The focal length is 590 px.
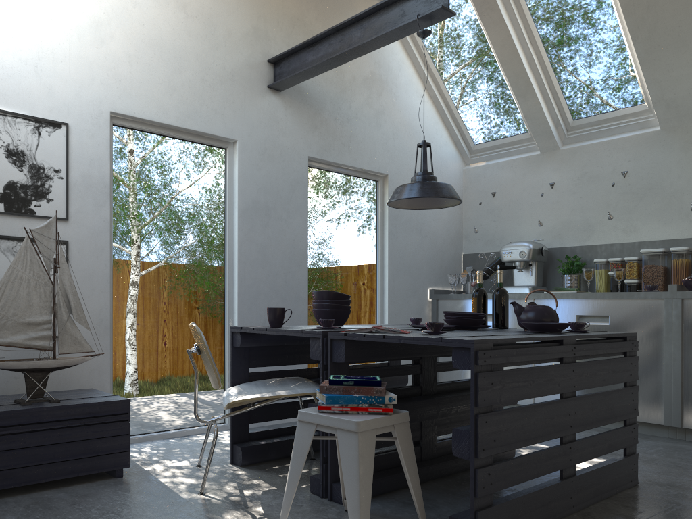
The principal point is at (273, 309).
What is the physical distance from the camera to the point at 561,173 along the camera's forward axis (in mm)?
5324

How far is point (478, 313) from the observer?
3.36 metres

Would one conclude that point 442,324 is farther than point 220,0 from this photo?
No

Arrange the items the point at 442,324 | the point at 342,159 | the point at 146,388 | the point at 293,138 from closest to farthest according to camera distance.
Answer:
the point at 442,324
the point at 146,388
the point at 293,138
the point at 342,159

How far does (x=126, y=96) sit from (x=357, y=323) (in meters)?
2.66

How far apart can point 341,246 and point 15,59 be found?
2.83 m

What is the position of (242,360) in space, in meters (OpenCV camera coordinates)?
(-0.18, 0.29, 3.43)

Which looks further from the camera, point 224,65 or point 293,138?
point 293,138

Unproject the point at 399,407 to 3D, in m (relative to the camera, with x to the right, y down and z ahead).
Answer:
(0.62, 0.48, 2.91)

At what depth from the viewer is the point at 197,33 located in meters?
4.11

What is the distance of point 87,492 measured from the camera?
2852 millimetres

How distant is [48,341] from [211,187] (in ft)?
5.88

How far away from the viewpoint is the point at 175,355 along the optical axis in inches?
162

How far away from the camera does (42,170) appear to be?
345cm

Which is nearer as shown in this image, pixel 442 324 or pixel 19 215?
pixel 442 324

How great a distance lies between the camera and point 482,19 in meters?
4.84

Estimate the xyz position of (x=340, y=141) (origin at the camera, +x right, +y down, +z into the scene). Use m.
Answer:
(0.58, -1.42, 4.99)

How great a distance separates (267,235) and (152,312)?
3.60 ft

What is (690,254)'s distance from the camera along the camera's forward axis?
4.49 m

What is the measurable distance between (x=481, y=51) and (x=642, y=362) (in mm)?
2946

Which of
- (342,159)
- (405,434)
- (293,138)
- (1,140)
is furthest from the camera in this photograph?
(342,159)

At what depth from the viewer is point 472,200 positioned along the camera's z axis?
237 inches

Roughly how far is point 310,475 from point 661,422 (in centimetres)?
278
